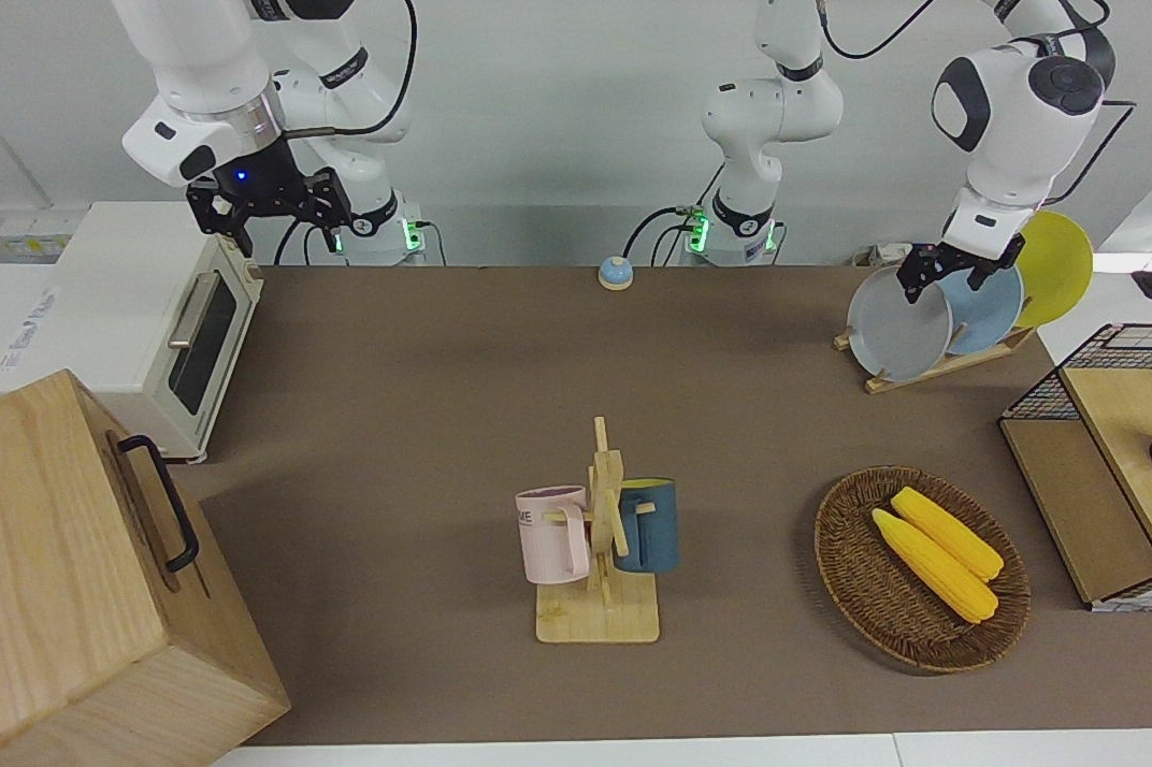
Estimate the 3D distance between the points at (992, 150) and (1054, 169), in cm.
6.4
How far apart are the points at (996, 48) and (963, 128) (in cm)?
9.2
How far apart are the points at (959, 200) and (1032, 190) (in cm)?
7.1
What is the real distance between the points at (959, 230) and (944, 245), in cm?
9.7
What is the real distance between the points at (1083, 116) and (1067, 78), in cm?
4.1
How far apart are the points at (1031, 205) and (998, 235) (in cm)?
4.7
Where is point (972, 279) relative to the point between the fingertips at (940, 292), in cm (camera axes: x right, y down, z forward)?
3.9, -1.7, -1.0
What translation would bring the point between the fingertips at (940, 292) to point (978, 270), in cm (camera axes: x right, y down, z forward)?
3.7, -2.8, -2.9
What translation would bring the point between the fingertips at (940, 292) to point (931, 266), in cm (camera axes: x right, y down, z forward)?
-4.2, -2.8, -5.0
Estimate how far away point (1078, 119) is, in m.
0.65
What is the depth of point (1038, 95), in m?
0.66
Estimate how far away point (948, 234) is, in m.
0.77
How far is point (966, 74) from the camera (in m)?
0.73
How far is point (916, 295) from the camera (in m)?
0.93
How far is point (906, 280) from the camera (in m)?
0.91
